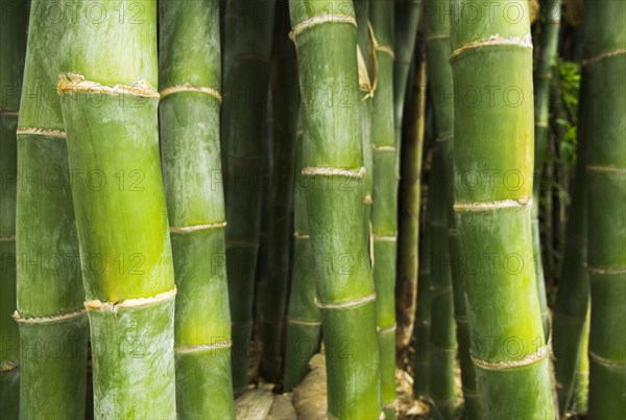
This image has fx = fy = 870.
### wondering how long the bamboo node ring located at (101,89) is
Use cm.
12.0

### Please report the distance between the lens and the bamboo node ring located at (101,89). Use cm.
104.5

